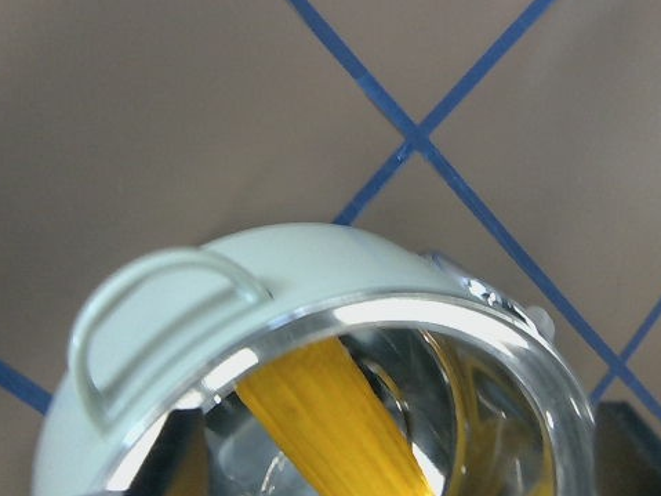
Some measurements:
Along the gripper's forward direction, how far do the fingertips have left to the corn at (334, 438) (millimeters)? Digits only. 109
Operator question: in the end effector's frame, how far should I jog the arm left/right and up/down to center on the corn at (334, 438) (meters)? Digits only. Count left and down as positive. [0.017, 0.061]
